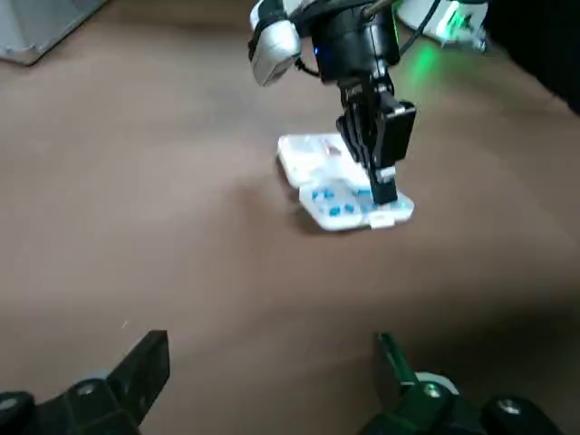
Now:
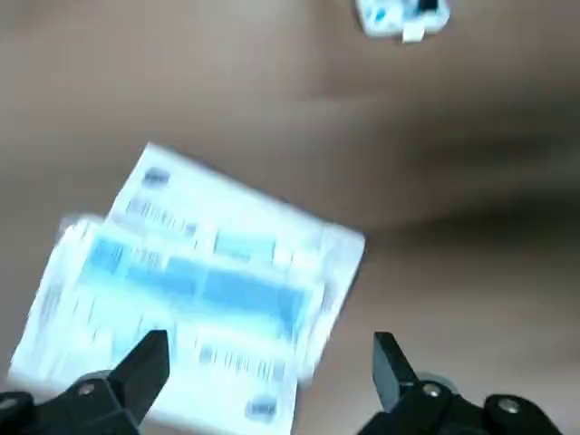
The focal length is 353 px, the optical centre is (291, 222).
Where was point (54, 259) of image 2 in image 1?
out of view
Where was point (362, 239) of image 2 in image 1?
out of view
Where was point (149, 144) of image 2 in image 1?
out of view
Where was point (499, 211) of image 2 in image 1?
out of view
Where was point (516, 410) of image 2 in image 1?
on the gripper
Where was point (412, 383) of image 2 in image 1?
on the gripper
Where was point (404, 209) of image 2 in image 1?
out of view
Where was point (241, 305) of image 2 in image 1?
out of view
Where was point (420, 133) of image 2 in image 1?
hidden
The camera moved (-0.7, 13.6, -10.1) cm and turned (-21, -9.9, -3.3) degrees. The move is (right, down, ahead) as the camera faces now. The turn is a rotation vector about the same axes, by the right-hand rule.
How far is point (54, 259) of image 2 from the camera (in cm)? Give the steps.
In image 1: out of view, so can't triangulate
Estimated depth ≈ 31.2 cm
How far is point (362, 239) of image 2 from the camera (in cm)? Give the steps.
In image 1: out of view, so can't triangulate
Estimated depth ≈ 35.0 cm
